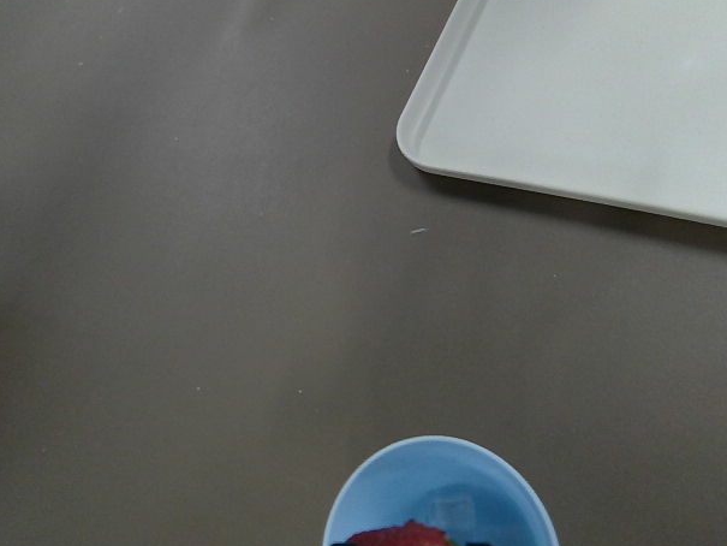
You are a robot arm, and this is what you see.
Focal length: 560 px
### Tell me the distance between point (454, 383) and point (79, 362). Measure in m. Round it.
0.25 m.

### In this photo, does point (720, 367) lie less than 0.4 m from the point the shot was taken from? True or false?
True.

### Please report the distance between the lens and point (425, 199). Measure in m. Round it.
0.34 m.

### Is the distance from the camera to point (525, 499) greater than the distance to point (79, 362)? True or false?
False.

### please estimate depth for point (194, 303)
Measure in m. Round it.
0.36 m.

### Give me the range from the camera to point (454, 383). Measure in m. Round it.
0.28 m.

